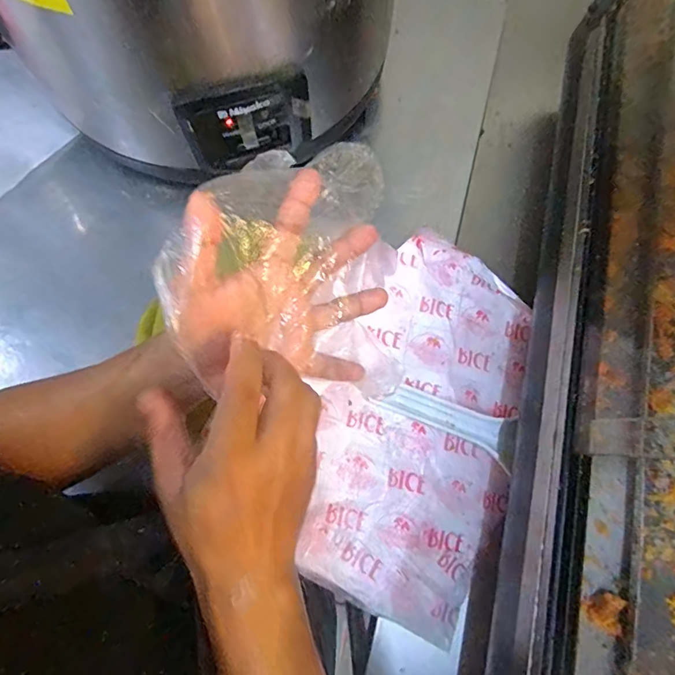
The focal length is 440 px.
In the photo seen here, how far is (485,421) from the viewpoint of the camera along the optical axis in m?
0.423

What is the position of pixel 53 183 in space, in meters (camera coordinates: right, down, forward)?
(-0.324, -0.175, 0.503)

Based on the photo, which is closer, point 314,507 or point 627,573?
point 627,573

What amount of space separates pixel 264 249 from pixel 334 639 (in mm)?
368

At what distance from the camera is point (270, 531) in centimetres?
22.7

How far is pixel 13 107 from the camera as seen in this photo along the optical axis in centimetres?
51.0

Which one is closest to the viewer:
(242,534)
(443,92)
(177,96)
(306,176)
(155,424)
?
(242,534)

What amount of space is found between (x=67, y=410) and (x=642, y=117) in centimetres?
50.4

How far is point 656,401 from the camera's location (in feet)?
1.021

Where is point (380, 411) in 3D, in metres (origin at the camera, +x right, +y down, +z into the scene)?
(0.041, 0.070, 0.418)

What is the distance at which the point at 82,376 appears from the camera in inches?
11.80

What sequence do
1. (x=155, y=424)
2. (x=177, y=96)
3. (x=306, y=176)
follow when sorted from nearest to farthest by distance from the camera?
(x=155, y=424), (x=306, y=176), (x=177, y=96)

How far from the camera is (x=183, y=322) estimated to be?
0.804 feet

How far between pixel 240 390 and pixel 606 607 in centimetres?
26.5

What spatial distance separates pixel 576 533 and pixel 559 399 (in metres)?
0.090

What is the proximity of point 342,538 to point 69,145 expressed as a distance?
0.522m

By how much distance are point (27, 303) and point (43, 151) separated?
183 mm

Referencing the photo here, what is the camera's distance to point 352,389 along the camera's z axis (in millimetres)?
421

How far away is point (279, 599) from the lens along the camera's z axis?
0.752 ft

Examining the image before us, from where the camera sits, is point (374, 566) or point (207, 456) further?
point (374, 566)

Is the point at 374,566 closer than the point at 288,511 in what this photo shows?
No

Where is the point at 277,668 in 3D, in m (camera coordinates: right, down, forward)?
(-0.031, 0.169, 0.225)

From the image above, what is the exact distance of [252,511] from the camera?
22.3 centimetres
